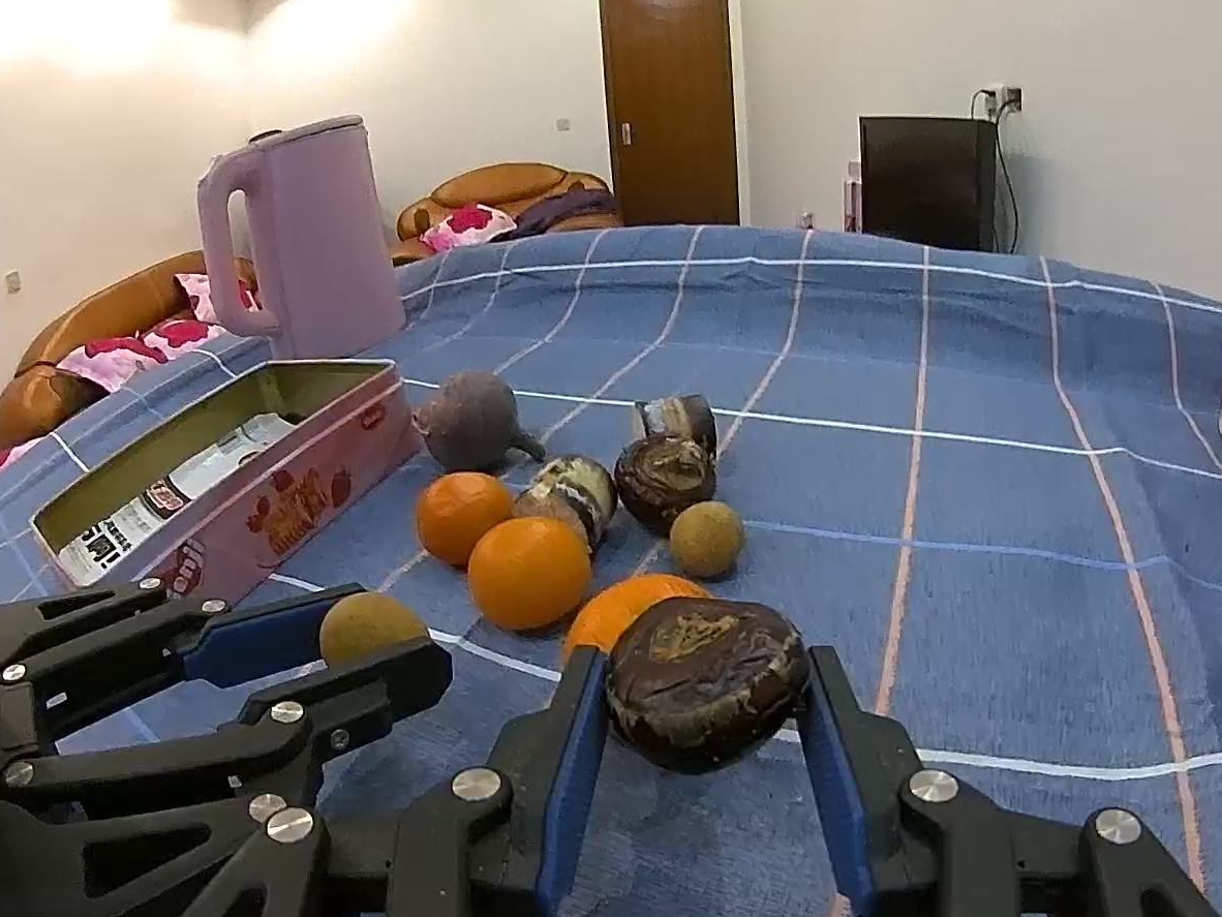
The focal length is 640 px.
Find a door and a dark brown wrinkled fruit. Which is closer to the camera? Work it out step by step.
Door: at (669, 101), depth ≈ 375.1 cm
Dark brown wrinkled fruit: at (708, 680), depth ≈ 10.0 cm
Comparison: 10.0 < 375.1
Closer: dark brown wrinkled fruit
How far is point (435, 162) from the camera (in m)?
3.63
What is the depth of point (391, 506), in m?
0.27
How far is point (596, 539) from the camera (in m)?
0.23
